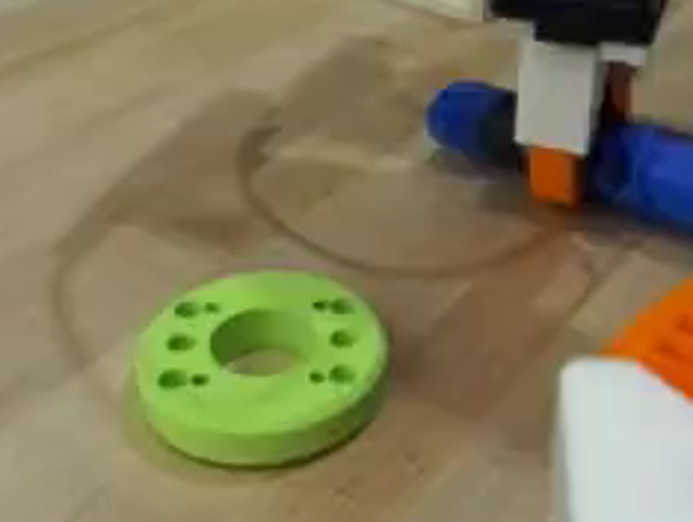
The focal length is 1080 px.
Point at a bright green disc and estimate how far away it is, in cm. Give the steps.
Position in the image: (265, 345)
Endpoints: (134, 369), (383, 369)
Size in pixels = 383 − 134 = 249 px
Physical size ≈ 8.5 cm
Distance = focal length × physical size / size in pixels = 1080 × 8.5 / 249 = 36.9 cm
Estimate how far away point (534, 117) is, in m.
0.468
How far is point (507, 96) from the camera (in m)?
0.512
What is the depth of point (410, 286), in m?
0.454
